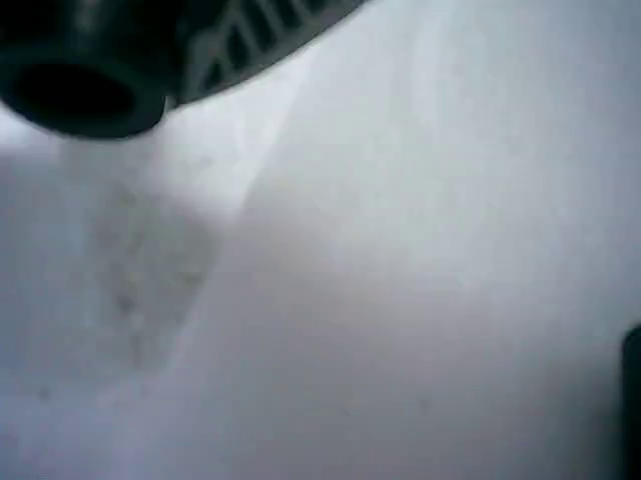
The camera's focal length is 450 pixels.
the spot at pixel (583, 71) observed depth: 12.5 cm.
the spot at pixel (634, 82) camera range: 12.5 cm.
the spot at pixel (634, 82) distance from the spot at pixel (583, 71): 1.5 cm.
